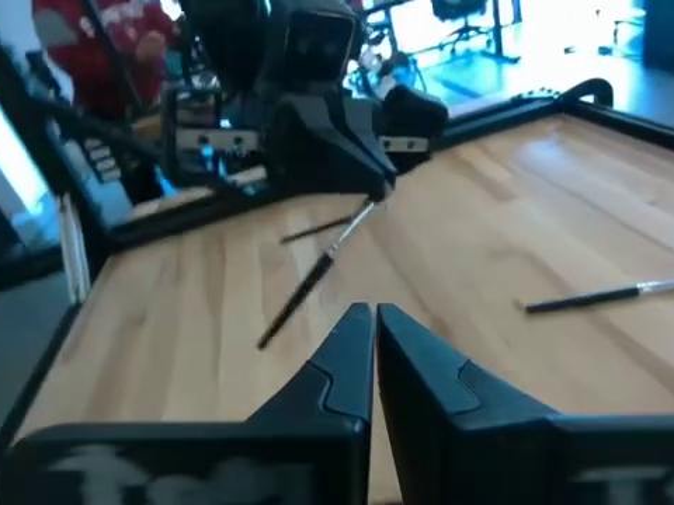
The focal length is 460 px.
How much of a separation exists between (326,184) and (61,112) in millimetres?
489

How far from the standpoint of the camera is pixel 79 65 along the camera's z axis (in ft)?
5.236

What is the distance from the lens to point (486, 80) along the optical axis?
350.3cm

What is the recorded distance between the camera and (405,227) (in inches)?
20.81

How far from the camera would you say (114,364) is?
0.451m

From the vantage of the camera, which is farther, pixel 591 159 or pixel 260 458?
pixel 591 159

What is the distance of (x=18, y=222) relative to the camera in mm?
3457

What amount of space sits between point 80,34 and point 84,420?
1614mm

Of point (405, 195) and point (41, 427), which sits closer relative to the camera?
point (41, 427)

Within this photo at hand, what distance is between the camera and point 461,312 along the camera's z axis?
0.388 m

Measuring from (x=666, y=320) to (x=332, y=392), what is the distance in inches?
13.98

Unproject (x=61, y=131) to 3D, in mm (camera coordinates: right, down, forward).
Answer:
(-361, -159, 594)

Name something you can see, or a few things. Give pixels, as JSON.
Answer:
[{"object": "thin dark makeup brush", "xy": [313, 282]}]

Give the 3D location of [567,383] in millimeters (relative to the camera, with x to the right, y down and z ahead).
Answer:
(155, 88, 305)

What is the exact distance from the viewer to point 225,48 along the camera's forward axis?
0.304 m

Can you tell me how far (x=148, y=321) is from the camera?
0.500 m

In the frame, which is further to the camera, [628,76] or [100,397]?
[628,76]

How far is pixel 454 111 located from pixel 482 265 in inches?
17.06
